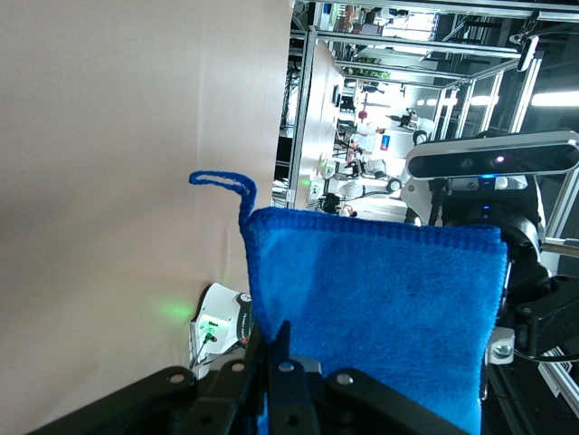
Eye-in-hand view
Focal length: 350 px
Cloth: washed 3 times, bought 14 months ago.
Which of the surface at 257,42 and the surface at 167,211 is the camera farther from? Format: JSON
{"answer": "surface at 257,42"}
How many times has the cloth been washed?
The cloth has been washed 3 times.
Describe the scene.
A blue cloth with a hanging loop is held up in front of a robot's black gripper, beside a plain pale surface. Another robot arm with a camera bar is close by on the right. Behind them are metal frames and more robotic equipment in a brightly lit workspace.
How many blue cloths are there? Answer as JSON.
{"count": 1}
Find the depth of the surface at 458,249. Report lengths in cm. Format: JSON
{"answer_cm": 16.5}
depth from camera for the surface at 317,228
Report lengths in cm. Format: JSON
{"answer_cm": 16.4}
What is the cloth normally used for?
It is normally used for wiping or drying things.
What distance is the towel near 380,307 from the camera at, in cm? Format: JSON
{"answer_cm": 16.2}
